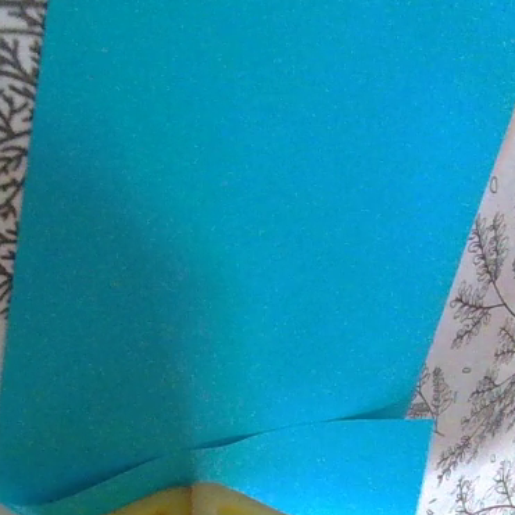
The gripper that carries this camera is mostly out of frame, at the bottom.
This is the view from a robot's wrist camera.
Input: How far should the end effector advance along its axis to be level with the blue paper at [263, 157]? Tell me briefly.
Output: 0.01 m from the fingertips.
